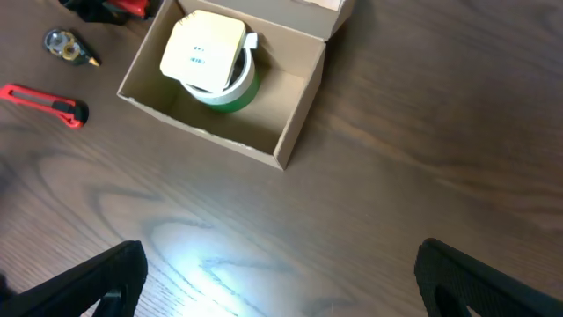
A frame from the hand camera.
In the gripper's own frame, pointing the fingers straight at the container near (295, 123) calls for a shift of 1.6 centimeters right and 2.5 centimeters down.
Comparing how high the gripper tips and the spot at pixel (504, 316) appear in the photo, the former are higher.
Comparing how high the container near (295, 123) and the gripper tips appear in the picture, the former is higher.
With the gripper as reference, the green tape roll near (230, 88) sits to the left.
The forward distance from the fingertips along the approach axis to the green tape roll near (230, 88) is 25.0 centimeters.
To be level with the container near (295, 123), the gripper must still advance 22.7 centimeters.
